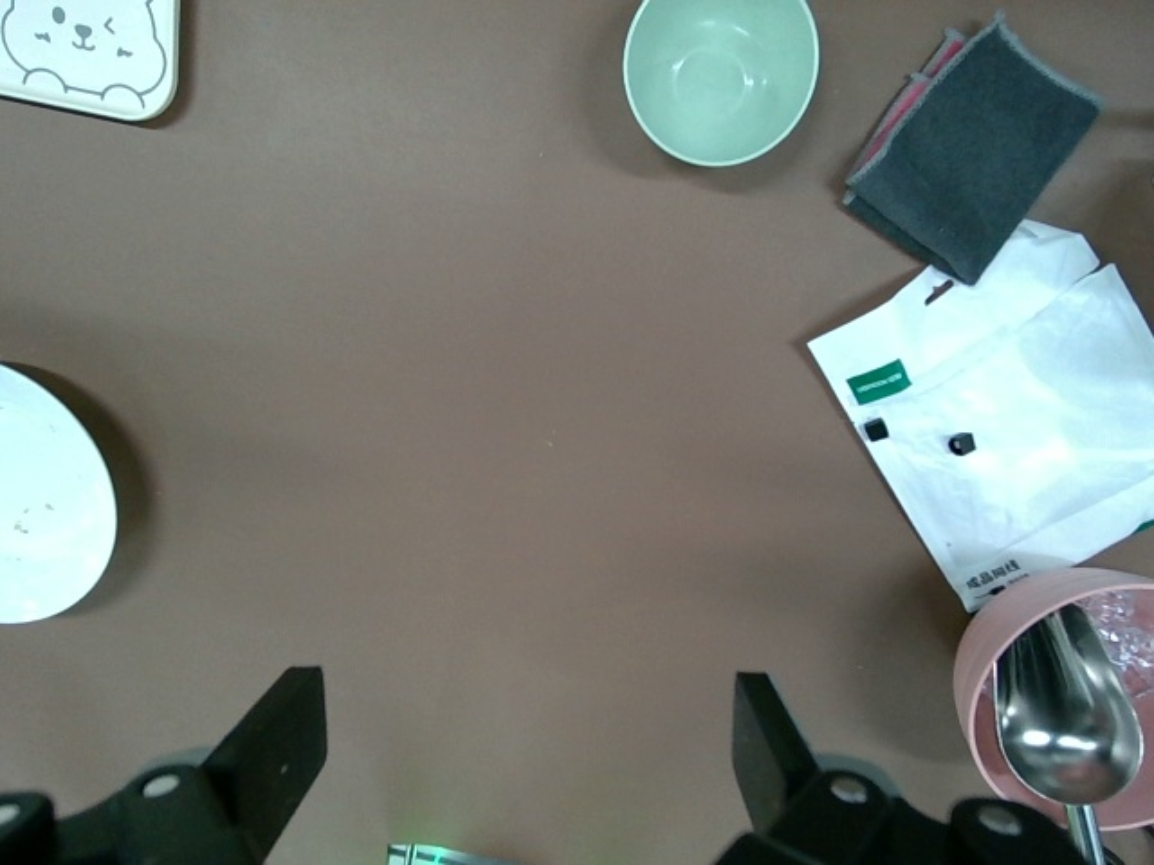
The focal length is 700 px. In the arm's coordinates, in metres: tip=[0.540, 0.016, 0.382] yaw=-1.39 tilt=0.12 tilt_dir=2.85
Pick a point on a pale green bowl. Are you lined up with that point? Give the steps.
Pale green bowl: at (718, 71)
Spot straight below the gripper: (589, 402)
Gap right in the image ≈ 0.091 m
Gap up in the image ≈ 0.229 m
Image right, in the arm's axes = (cos(yaw), sin(yaw)) = (cos(-1.39), sin(-1.39)) = (0.180, -0.984)
Image up, in the arm's axes = (-sin(yaw), cos(yaw)) = (0.984, 0.180)
Move = gap right × image right + gap up × image up = 0.091 × (0.180, -0.984) + 0.229 × (0.984, 0.180) = (0.242, -0.048) m
Goal = tip + move = (0.540, 0.016) + (0.242, -0.048) = (0.782, -0.032) m
Length of the move = √(0.242² + (-0.048)²) = 0.247 m
Lined up (within 0.02 m)? 0.247 ≥ 0.02, so no
